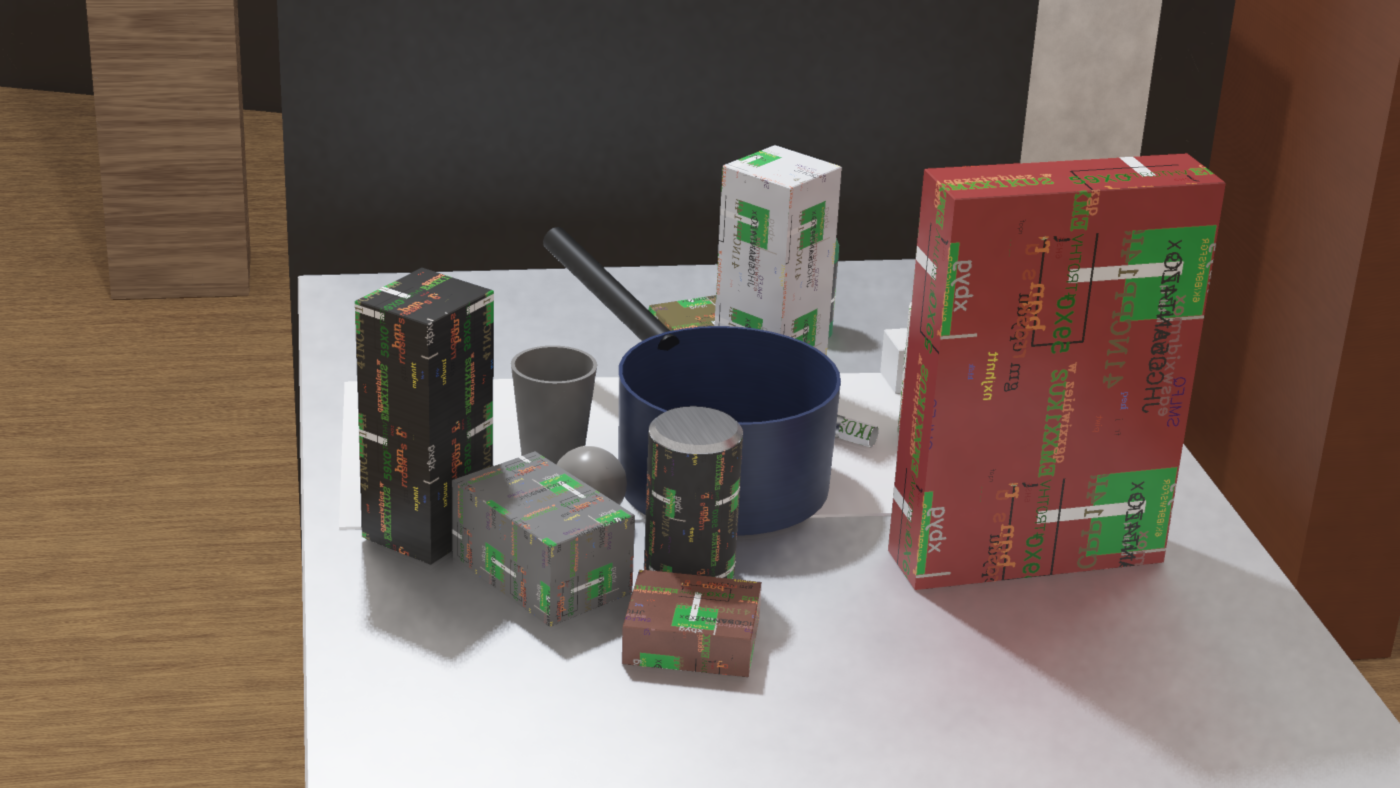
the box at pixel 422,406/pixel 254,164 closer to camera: The box at pixel 422,406
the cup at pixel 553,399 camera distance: 1.6 m
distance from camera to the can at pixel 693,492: 1.5 m
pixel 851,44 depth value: 2.1 m
